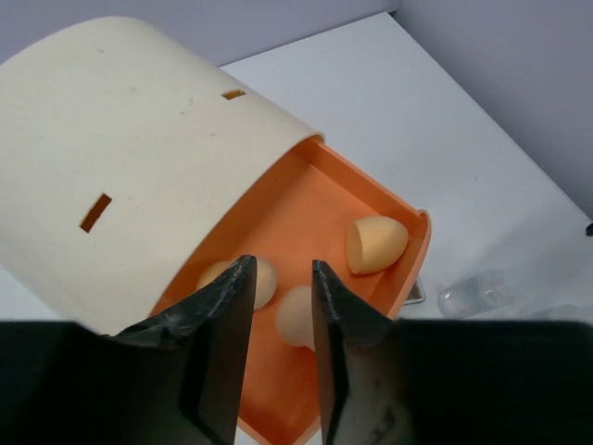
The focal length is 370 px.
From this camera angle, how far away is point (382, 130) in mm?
569

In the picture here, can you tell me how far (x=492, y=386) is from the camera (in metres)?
0.030

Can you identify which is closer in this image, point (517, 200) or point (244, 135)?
point (244, 135)

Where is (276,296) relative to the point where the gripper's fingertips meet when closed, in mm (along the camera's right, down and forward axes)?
(-8, 32, 104)

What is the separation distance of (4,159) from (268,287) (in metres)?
0.165

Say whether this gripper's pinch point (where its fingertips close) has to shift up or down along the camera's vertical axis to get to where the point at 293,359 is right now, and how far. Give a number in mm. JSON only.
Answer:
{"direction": "down", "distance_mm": 70}

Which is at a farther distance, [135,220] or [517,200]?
[517,200]

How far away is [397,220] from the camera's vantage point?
28.8cm

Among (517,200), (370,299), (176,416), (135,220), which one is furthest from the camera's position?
(517,200)

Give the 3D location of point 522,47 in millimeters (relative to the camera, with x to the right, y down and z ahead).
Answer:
(360, -284, 575)

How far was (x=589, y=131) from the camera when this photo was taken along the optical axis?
1.822ft

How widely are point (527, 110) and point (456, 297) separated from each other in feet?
1.283

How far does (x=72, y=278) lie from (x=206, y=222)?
0.081 metres

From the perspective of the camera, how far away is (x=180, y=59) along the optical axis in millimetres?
245

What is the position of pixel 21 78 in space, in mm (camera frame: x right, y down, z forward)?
(-157, -84, 205)

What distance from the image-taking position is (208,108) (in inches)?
8.66

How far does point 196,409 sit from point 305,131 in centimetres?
20.3

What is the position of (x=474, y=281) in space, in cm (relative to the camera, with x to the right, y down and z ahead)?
(19.9, 6.2, 40.5)

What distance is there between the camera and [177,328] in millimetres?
76

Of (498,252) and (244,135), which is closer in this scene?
(244,135)

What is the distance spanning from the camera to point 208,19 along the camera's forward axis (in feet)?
1.583

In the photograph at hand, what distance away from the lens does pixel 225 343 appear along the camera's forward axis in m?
0.090

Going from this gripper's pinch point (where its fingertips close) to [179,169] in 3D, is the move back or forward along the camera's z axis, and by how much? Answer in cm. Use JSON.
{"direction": "forward", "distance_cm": 4.7}

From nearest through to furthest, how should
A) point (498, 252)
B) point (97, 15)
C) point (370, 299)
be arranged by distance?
point (370, 299) → point (97, 15) → point (498, 252)

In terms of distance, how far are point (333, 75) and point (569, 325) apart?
0.620 meters

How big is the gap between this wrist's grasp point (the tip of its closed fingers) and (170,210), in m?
0.075

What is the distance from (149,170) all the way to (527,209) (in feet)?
1.866
